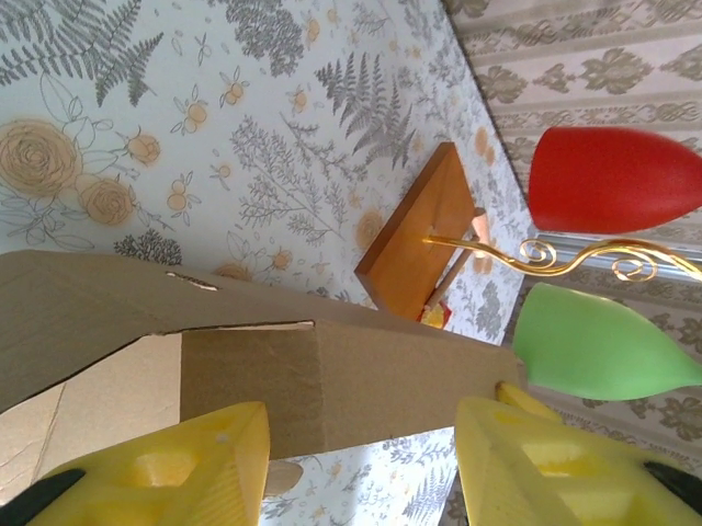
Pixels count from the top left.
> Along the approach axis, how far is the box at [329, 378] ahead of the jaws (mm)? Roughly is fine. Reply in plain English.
Ignoring sideways offset, the box at [329, 378] is ahead of the fingertips along the gripper's axis by 35 mm.
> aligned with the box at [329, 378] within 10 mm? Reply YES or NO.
NO
